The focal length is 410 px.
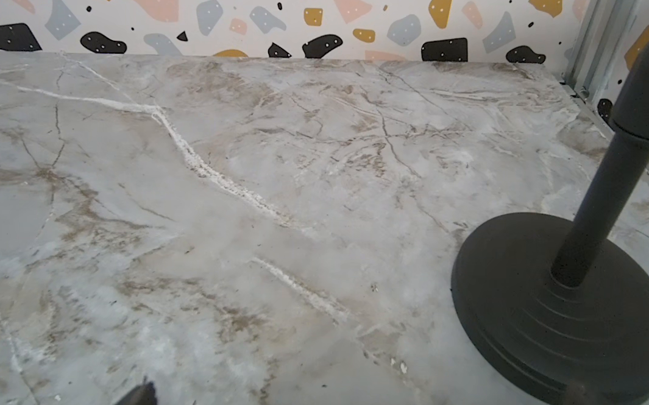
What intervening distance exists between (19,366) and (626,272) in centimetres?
31.5

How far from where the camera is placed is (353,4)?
44.4cm

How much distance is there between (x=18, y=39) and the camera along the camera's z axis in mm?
489

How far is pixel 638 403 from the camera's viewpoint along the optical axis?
0.608ft

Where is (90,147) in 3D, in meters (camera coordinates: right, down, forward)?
(-0.183, -0.042, 0.341)

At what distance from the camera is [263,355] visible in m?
0.21

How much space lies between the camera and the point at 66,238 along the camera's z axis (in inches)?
10.74

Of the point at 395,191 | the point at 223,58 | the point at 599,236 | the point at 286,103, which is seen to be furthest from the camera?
the point at 223,58

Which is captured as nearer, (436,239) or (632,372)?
(632,372)

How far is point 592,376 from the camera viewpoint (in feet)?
0.61

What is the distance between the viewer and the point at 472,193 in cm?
29.7

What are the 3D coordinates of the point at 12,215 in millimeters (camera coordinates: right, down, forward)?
(-201, 6, 288)

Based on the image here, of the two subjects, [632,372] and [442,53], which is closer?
[632,372]

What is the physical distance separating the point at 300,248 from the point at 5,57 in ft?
1.36

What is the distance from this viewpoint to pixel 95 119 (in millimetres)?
372

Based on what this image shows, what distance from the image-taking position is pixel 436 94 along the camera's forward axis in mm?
405

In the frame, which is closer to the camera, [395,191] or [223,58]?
[395,191]

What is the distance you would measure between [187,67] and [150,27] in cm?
7.9

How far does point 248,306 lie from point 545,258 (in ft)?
0.55

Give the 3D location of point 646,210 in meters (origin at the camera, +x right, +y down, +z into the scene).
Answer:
(0.235, 0.005, 0.281)

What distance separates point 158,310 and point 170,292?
1.2cm

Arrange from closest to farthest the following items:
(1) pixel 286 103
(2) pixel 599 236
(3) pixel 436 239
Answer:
(2) pixel 599 236
(3) pixel 436 239
(1) pixel 286 103

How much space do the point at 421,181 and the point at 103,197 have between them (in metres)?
0.23
